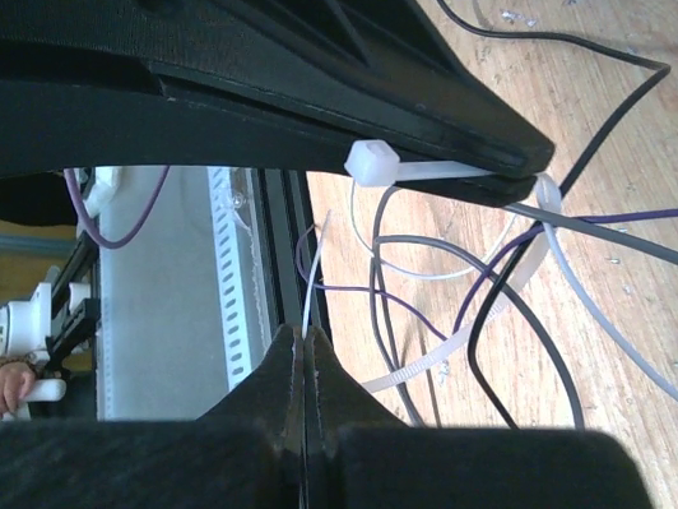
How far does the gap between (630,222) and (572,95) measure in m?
0.06

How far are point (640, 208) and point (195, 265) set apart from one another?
0.38 m

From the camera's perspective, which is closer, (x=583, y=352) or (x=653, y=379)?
(x=653, y=379)

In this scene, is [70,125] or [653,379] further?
[653,379]

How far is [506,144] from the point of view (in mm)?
100

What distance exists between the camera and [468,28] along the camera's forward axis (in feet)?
0.81

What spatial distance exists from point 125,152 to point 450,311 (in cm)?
17.2

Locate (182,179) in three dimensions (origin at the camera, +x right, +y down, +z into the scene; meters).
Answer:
(-0.160, -0.077, 0.509)

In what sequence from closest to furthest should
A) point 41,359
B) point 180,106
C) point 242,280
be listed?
point 180,106 → point 242,280 → point 41,359

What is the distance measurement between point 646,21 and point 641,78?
0.02m

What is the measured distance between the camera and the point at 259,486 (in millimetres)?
35

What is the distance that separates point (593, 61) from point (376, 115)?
0.469ft

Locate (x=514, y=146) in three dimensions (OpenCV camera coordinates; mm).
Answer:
(34, -21, 100)

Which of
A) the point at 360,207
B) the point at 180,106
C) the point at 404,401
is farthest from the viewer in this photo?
the point at 360,207

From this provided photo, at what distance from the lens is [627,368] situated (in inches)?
7.06

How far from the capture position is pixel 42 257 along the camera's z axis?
257.7 centimetres

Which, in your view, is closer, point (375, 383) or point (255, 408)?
point (255, 408)

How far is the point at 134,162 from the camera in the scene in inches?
4.51

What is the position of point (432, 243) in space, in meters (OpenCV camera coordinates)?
(0.046, -0.005, 0.250)

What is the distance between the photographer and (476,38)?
0.24 metres

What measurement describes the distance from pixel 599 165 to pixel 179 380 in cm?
41.1

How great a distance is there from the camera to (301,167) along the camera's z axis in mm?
112

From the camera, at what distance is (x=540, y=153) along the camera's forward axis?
102 millimetres
